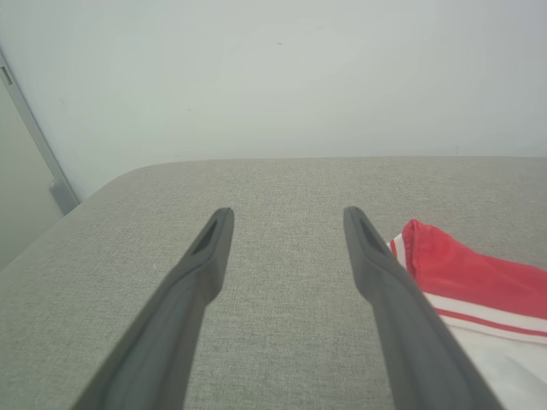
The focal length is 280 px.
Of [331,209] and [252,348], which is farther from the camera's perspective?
[331,209]

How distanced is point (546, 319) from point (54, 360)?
35.1cm

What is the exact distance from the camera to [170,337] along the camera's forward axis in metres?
0.064

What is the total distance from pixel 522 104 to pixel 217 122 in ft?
2.067

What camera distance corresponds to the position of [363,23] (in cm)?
47.1

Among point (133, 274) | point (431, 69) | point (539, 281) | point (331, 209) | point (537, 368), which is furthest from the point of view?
point (431, 69)

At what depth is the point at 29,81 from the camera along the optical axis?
0.651 m

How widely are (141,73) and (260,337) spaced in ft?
1.991

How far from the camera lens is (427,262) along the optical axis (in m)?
0.220

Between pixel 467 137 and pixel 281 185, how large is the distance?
0.446 m

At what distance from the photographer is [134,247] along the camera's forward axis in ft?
1.001

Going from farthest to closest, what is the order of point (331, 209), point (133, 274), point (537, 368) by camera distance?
1. point (331, 209)
2. point (133, 274)
3. point (537, 368)

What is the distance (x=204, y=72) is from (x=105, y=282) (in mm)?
459

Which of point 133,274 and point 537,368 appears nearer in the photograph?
point 537,368

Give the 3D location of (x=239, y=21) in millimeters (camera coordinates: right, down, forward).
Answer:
(-64, -342, 510)

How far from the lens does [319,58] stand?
518 mm

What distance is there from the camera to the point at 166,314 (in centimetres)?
6.7

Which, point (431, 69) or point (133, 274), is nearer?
point (133, 274)

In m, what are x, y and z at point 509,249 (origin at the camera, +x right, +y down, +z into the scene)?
(0.215, 0.041, 0.232)

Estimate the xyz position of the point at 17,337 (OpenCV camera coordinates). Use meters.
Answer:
(-0.208, 0.108, 0.236)

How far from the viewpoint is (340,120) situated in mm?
574

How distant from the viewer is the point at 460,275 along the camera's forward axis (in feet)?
0.665

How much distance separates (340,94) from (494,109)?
0.309m
